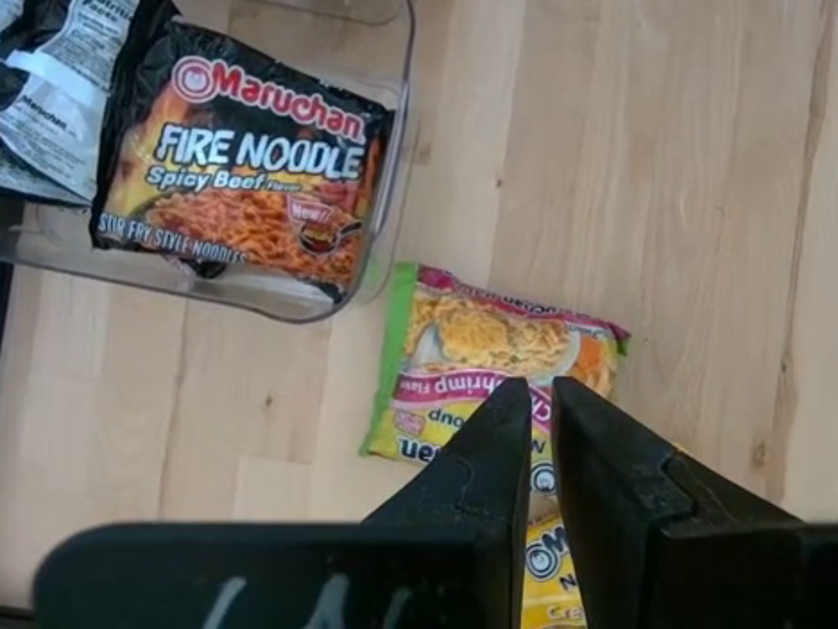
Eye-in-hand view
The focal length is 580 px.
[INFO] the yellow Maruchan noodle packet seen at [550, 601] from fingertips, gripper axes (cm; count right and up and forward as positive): 2.3, -20.8, 15.3
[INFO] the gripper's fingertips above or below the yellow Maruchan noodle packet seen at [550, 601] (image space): above
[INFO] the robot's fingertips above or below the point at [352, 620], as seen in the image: above
